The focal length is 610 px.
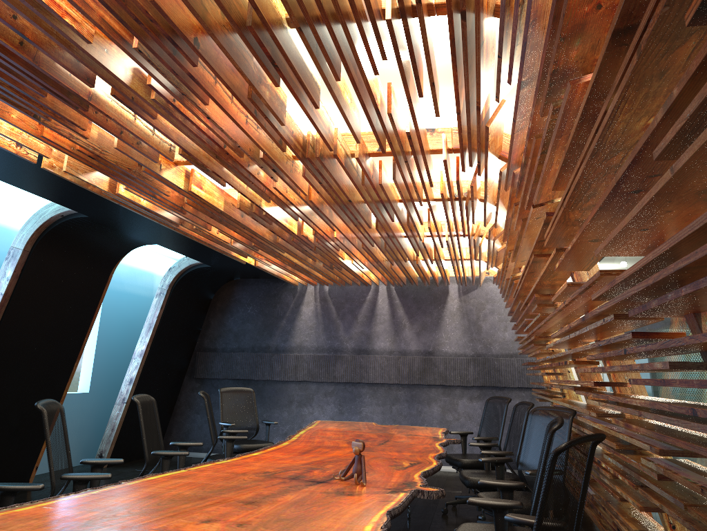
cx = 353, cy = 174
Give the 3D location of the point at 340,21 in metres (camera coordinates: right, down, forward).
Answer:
(-0.06, -0.68, 2.68)

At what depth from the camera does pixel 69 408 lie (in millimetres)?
9092

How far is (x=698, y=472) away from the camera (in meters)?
2.44

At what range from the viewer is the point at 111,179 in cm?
539

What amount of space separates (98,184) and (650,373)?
5.63m

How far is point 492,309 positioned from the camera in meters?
10.3

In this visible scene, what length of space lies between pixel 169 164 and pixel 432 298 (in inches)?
260

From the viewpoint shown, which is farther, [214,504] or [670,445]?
[214,504]

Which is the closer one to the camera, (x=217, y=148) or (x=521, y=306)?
(x=217, y=148)

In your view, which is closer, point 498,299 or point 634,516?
point 634,516

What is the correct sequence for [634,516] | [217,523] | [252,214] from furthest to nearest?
[252,214], [634,516], [217,523]

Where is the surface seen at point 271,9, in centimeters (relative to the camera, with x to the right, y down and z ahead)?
(-37, -75, 276)

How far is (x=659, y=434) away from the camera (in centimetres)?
246

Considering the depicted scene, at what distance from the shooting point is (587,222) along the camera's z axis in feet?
8.45

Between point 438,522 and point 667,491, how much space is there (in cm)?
419

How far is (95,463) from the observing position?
14.1 ft

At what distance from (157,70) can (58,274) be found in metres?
5.12

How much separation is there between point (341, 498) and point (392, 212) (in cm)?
314

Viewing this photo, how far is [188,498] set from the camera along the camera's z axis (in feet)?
10.1

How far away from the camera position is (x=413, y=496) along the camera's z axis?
3.38m

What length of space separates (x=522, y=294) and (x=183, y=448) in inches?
146

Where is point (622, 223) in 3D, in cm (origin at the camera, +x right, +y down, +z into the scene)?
(92, 17, 208)

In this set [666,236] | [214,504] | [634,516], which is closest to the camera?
[666,236]
